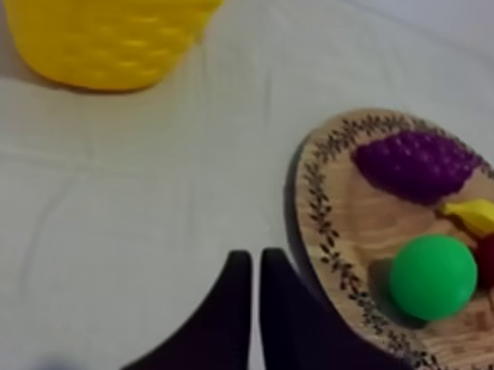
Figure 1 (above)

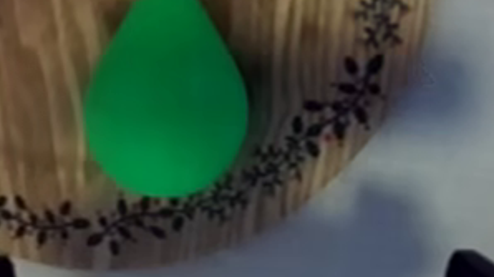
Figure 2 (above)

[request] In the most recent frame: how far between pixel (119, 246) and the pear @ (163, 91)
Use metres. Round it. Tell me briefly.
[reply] That's roughly 0.11m.
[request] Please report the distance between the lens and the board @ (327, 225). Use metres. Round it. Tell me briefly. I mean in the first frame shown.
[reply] Its depth is about 0.36m.
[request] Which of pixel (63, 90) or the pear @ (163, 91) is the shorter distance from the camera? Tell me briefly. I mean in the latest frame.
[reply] The pear @ (163, 91), I think.
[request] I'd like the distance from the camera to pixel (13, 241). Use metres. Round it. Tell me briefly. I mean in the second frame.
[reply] Pixel (13, 241) sits about 0.32m away.
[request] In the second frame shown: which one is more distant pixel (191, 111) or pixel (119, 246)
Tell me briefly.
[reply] That's pixel (119, 246).
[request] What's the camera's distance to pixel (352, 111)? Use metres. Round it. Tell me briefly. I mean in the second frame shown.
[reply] I'd estimate 0.28m.
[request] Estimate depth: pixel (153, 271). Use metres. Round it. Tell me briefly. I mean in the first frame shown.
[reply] Pixel (153, 271) sits about 0.30m away.
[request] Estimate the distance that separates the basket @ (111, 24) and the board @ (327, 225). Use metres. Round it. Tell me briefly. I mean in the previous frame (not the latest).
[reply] Approximately 0.23m.
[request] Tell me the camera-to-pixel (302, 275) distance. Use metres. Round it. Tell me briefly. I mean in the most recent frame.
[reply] It's about 0.32m away.
